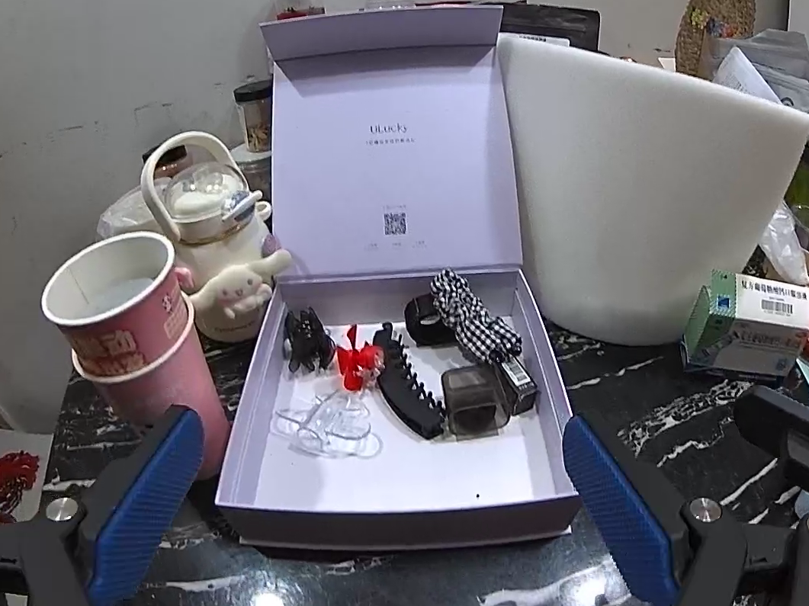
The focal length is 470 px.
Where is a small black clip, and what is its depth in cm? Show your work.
Location: (308, 343)
Opposite edges: (285, 341), (332, 339)
Size in the image = √((332 − 285)² + (341 − 339)²) = 47 px
Real size ≈ 4.2 cm
Depth = focal length × real size / size in the image = 470 × 4.2 / 47 = 42.0 cm
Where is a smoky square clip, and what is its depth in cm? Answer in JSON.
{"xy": [476, 400], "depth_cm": 32.0}
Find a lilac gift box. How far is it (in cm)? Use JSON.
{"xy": [403, 488], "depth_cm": 30.2}
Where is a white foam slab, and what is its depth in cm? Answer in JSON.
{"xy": [640, 190], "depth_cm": 31.8}
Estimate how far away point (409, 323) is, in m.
0.399
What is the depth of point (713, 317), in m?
0.311
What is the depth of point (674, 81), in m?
0.256
